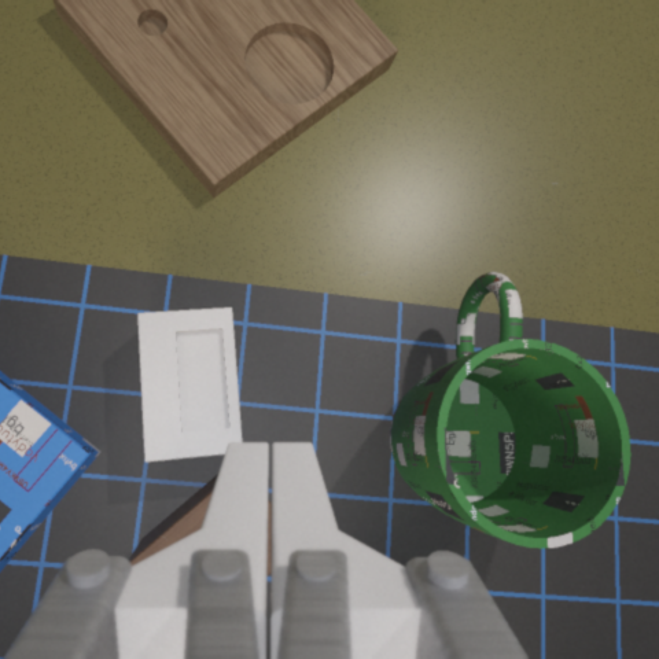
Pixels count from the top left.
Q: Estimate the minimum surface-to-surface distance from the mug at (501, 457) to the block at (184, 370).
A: 0.081 m
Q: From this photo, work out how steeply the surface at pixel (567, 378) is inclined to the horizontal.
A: 89°
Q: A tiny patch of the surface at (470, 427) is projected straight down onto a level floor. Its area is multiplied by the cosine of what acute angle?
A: 0°
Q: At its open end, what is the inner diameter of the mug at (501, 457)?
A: 0.081 m
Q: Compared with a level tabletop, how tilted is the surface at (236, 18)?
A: 0°
